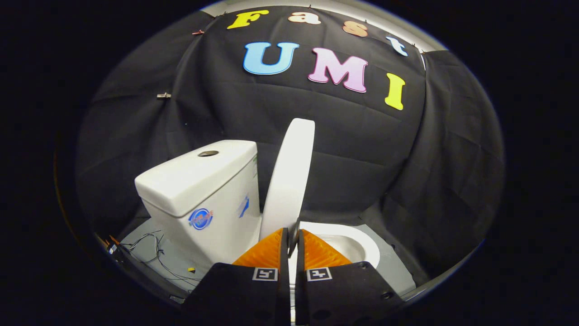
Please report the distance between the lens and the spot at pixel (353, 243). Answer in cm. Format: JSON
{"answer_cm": 40}
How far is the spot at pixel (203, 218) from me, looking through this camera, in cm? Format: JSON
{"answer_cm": 16}
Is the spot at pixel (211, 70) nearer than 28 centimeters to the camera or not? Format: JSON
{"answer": false}
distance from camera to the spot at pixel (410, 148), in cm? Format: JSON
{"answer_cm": 75}
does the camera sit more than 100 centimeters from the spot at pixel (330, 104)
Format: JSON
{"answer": false}
